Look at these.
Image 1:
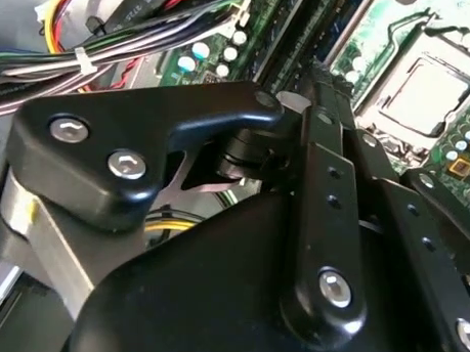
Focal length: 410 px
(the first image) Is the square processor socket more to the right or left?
Right.

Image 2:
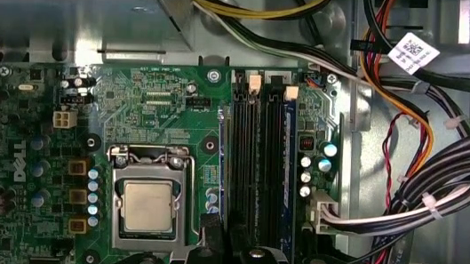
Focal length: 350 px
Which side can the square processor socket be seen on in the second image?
Left.

